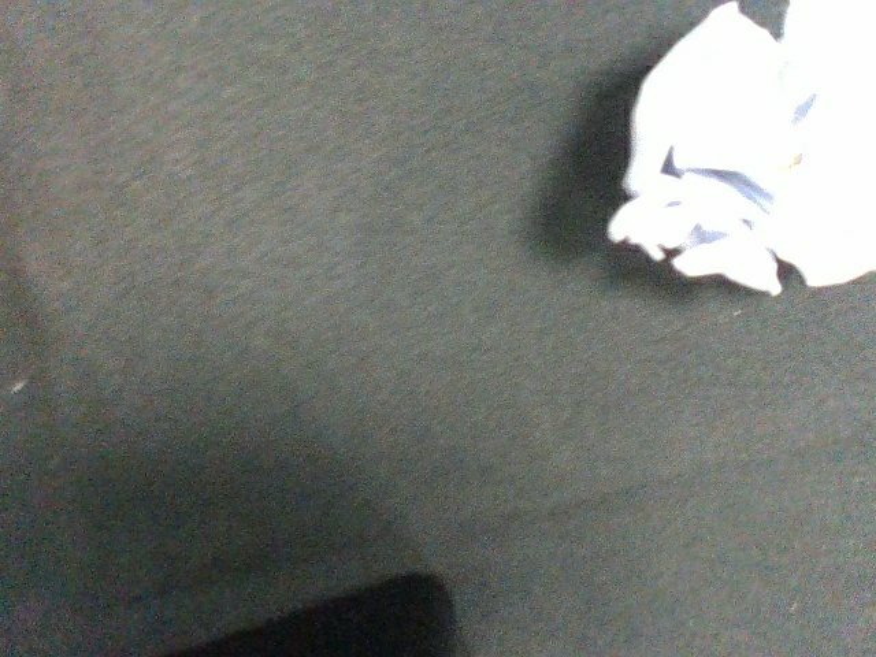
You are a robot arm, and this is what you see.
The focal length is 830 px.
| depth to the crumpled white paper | 16.1 centimetres. |
